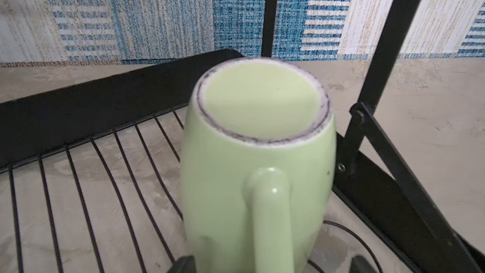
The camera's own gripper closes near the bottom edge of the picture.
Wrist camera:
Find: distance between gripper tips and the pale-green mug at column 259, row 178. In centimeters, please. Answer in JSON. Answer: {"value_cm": 3}
